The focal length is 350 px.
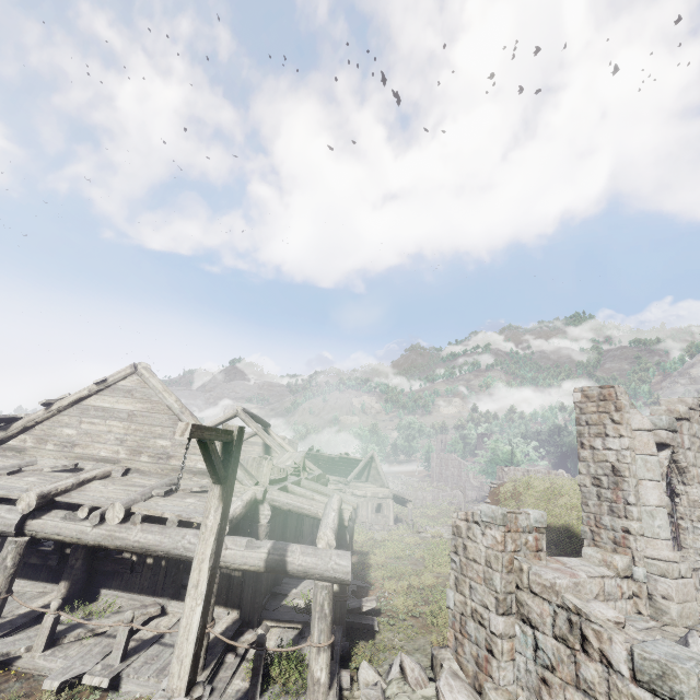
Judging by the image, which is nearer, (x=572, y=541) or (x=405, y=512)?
(x=572, y=541)

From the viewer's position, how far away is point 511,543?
657 centimetres

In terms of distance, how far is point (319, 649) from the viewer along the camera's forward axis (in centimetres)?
660

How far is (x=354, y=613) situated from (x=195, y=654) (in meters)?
6.11

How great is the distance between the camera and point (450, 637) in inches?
272

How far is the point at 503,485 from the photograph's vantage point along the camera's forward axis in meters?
18.6

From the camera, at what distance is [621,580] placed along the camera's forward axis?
26.9 ft

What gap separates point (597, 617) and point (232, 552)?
6460 mm

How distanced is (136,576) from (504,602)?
8895 millimetres

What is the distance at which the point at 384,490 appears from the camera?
104 ft

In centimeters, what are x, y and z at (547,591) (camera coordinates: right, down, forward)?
(329, 402, 583)

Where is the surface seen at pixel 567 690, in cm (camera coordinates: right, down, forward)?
(327, 513, 527)

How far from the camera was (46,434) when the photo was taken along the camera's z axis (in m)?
10.6

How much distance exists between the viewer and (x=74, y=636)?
7.18m

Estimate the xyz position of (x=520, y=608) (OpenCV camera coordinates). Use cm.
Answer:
(301, 458, 619)

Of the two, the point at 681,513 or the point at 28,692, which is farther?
the point at 681,513

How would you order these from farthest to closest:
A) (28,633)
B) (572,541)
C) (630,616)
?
(572,541)
(630,616)
(28,633)

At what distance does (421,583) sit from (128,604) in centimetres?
902

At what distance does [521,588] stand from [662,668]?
2.08 meters

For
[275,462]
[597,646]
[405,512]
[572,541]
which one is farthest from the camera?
[405,512]

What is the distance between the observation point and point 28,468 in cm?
952

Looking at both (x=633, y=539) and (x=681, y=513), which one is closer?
(x=633, y=539)

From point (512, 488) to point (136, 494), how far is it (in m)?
16.9
